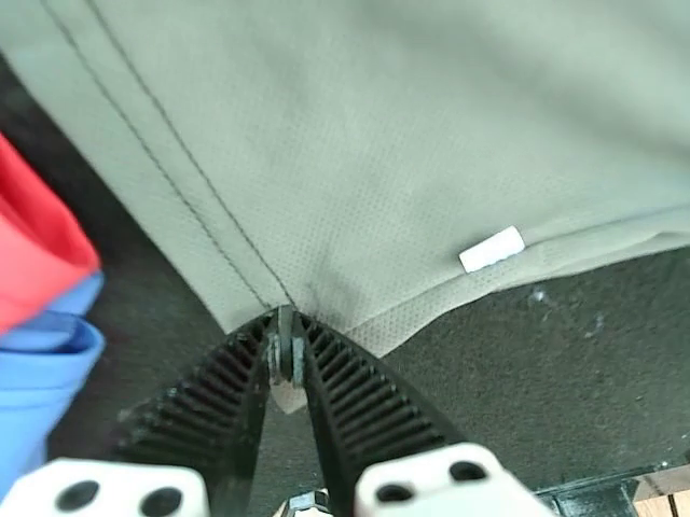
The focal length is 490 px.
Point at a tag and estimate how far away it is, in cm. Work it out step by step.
Location: (493, 248)
Edge pixels: (462, 265), (521, 236)
Span in pixels = √((521 − 462)² + (265 − 236)²) = 66 px
Actual span ≈ 1.9 cm
Distance = focal length × actual span ÷ span in pixels = 490 × 1.9 ÷ 66 = 14.1 cm
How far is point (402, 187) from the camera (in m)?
0.135
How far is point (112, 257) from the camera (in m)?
0.140
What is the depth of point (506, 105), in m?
0.130
